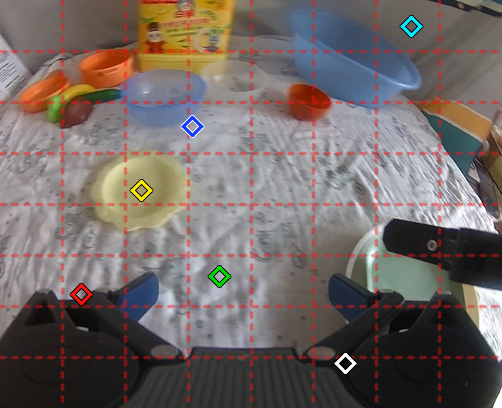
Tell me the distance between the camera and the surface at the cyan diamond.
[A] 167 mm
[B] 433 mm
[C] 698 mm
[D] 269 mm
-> [B] 433 mm
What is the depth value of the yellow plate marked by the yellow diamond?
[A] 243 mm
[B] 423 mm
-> [A] 243 mm
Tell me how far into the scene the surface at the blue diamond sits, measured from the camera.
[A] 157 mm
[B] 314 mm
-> [B] 314 mm
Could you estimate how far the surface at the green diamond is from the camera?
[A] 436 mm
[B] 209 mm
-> [B] 209 mm
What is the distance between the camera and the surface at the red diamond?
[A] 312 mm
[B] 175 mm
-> [B] 175 mm
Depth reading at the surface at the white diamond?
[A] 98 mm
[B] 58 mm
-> [B] 58 mm
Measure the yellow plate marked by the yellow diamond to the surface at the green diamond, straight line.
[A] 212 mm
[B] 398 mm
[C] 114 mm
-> [C] 114 mm
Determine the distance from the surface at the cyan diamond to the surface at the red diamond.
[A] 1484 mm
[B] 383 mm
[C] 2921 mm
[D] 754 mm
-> [D] 754 mm
